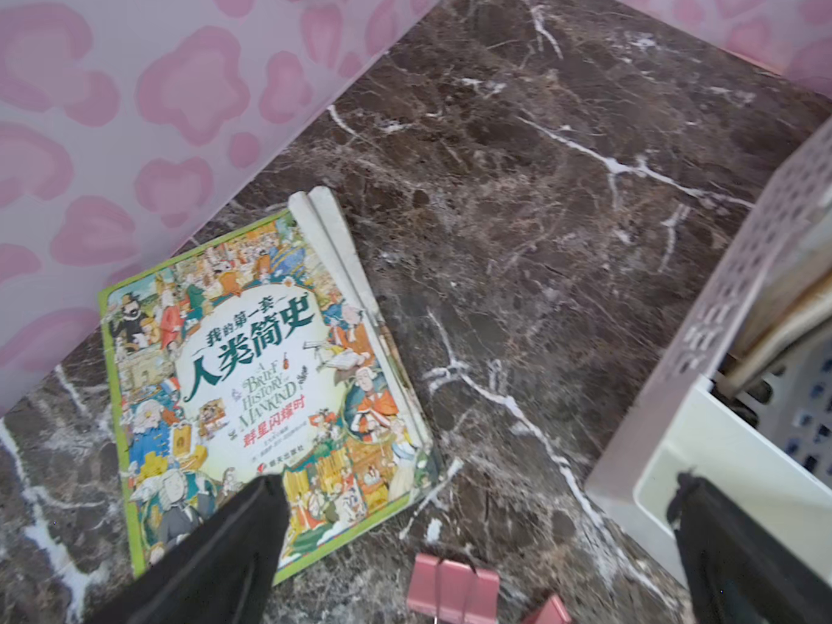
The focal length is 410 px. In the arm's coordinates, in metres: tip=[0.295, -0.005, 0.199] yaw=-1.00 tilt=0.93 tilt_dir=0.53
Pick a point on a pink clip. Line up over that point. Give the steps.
Pink clip: at (453, 588)
Going straight down, the gripper lands at: (462, 489)
Error right in the image ≈ -0.004 m
Error up in the image ≈ -0.047 m
Image right, in the arm's axes = (cos(yaw), sin(yaw)) = (cos(-1.00), sin(-1.00)) = (0.540, -0.841)
Image up, in the arm's axes = (-sin(yaw), cos(yaw)) = (0.841, 0.540)
Move = error right * image right + error up * image up = -0.004 * (0.540, -0.841) + (-0.047) * (0.841, 0.540) = (-0.042, -0.022) m
Goal = tip + move = (0.295, -0.005) + (-0.042, -0.022) = (0.253, -0.027) m
Length of the move = sqrt((-0.042)^2 + (-0.022)^2) = 0.047 m
Lined up before the move (within 0.02 m)? 0.047 >= 0.02, so no
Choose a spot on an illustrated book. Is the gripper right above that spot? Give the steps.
Illustrated book: at (262, 371)
Going straight down, the gripper lands at: (462, 489)
Error right in the image ≈ -0.140 m
Error up in the image ≈ 0.070 m
Image right, in the arm's axes = (cos(yaw), sin(yaw)) = (cos(-1.00), sin(-1.00)) = (0.540, -0.841)
Image up, in the arm's axes = (-sin(yaw), cos(yaw)) = (0.841, 0.540)
Move = error right * image right + error up * image up = -0.140 * (0.540, -0.841) + 0.070 * (0.841, 0.540) = (-0.017, 0.156) m
Goal = tip + move = (0.295, -0.005) + (-0.017, 0.156) = (0.278, 0.151) m
Length of the move = sqrt((-0.017)^2 + 0.156^2) = 0.157 m
Lined up (within 0.02 m)? 0.157 >= 0.02, so no
